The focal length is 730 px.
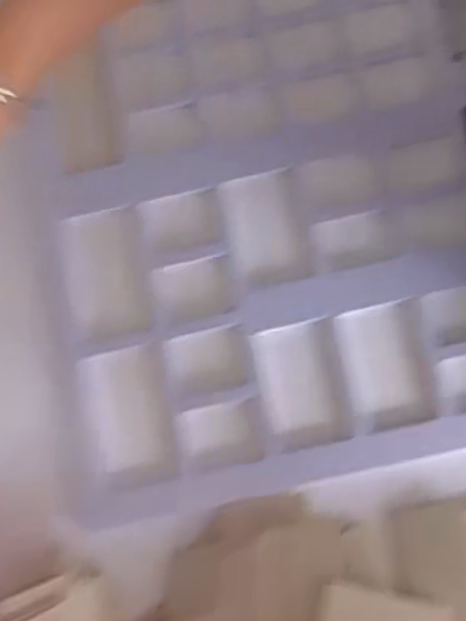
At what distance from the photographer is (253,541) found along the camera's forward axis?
0.54 m

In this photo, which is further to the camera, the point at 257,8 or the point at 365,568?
the point at 257,8

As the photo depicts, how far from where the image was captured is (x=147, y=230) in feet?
1.88

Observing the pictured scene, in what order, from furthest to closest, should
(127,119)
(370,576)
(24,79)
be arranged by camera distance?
(127,119)
(370,576)
(24,79)

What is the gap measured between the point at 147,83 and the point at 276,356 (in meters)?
0.25

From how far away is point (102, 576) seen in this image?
551 millimetres

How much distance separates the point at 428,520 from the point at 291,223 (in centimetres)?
23.9

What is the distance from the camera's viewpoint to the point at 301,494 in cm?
54.1

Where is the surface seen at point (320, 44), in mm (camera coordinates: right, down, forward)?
(74, -223, 587)

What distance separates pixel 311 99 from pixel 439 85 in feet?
0.34

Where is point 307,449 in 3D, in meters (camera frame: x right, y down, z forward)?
(0.056, 0.099, 0.546)

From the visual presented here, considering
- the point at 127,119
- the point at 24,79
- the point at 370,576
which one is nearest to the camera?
the point at 24,79

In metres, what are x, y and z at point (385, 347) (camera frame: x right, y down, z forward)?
(0.116, 0.026, 0.551)

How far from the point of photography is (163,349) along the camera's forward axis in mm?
565

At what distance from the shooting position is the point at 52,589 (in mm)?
525

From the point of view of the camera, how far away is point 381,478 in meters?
0.54

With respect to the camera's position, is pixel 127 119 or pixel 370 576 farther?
pixel 127 119

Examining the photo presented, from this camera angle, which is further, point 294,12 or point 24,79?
point 294,12

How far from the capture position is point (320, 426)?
1.802ft

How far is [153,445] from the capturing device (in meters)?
0.56

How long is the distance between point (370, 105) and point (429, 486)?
0.973 feet

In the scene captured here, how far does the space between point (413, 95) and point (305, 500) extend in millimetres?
322

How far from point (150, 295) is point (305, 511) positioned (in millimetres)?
195
